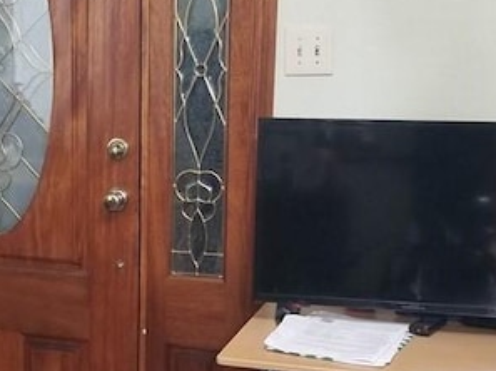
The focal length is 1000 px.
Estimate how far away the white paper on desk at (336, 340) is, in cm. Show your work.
Edge pixels: (270, 332), (402, 348)
True size ≈ 29.2 cm
Apparent size = sqrt((402 - 270)^2 + (348 - 332)^2) = 133 px
Distance = focal length * true size / apparent size = 1000 * 29.2 / 133 = 219.5 cm
